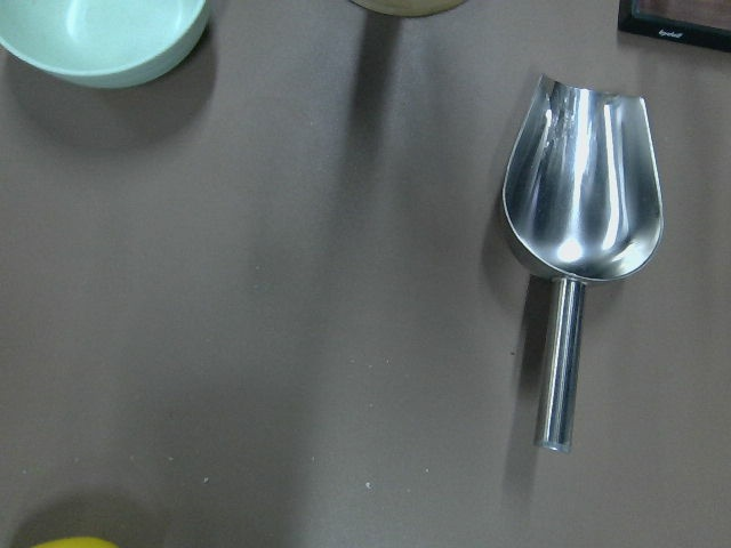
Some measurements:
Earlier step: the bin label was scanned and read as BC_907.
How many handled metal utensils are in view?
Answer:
Just one
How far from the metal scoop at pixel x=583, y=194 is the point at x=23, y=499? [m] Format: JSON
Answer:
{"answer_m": 0.384}
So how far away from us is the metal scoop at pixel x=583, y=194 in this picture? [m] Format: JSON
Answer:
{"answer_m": 0.330}
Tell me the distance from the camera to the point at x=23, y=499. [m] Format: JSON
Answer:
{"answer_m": 0.309}
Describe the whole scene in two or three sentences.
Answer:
A shiny metal scoop lies on a plain, greyish surface, towards the right of the view. Part of a pale green bowl shows at the top left, and a yellow object peeks in at the bottom left. A beige object and the corner of a dark-framed item are cut off by the top edge.
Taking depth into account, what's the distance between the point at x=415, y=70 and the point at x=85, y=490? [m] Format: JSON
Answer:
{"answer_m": 0.336}
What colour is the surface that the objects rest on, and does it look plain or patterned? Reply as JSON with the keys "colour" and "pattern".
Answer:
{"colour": "grey", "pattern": "plain"}
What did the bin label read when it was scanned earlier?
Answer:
BC_907
